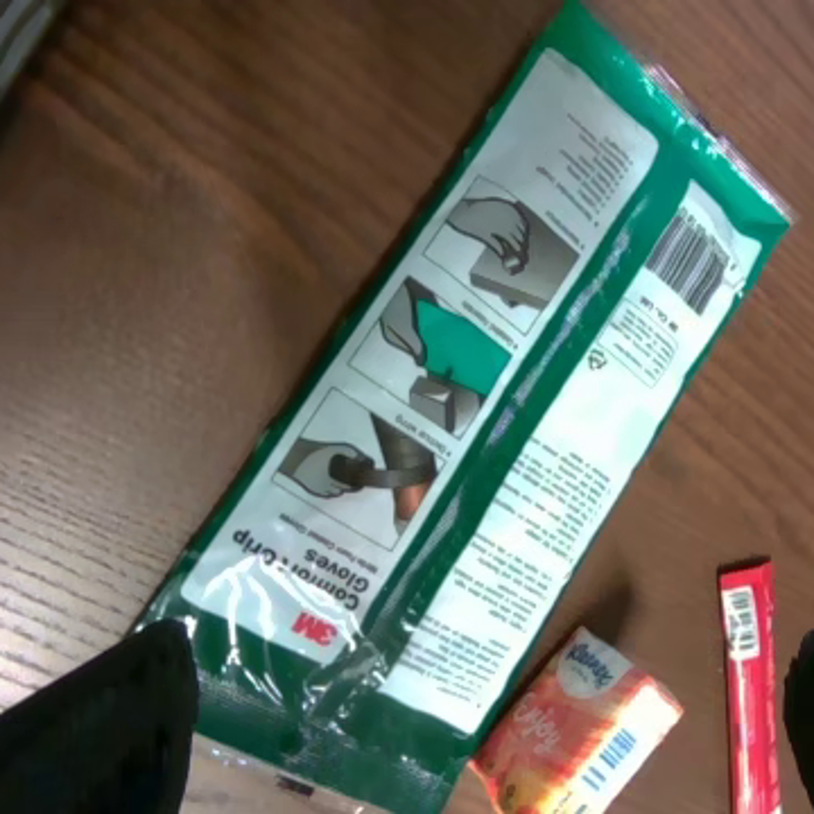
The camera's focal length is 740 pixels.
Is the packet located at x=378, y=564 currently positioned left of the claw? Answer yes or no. yes
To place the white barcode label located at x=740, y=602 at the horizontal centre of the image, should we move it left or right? left
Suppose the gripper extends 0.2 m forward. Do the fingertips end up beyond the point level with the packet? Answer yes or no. yes
